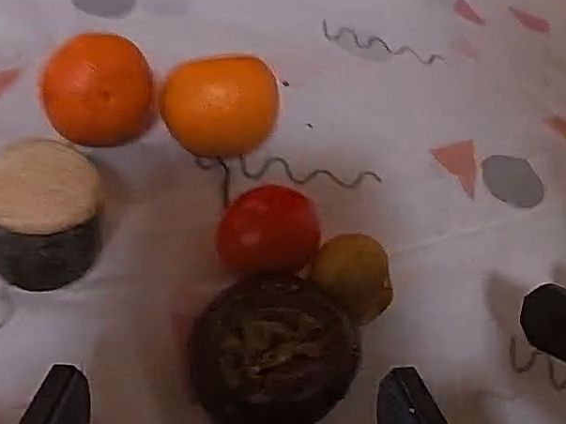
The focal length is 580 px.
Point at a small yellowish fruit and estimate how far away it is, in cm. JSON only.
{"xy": [352, 275], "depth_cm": 15.4}
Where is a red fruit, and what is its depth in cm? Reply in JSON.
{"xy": [267, 228], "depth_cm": 15.9}
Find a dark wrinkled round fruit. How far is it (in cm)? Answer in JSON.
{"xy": [275, 356], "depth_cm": 13.3}
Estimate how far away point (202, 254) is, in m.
0.176
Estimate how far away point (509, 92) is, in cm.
27.7
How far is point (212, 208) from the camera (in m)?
0.190
